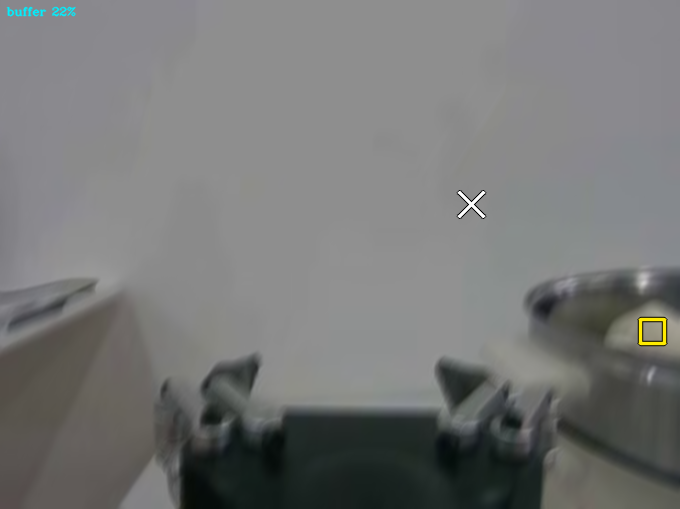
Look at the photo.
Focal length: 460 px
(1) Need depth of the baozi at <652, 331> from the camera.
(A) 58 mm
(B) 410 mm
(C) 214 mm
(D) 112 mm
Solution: (B) 410 mm
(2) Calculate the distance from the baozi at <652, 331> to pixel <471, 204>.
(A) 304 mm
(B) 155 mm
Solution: (A) 304 mm
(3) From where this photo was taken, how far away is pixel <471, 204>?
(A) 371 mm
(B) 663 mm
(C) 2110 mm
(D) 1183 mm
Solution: (B) 663 mm
